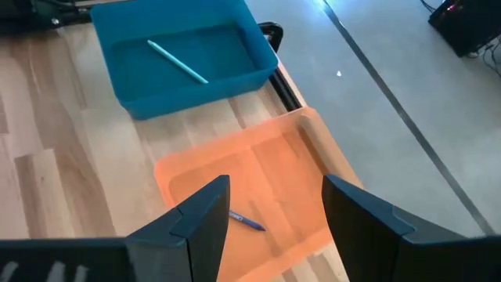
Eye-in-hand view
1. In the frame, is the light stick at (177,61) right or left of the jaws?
left
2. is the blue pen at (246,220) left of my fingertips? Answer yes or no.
Yes
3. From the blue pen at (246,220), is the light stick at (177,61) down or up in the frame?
up
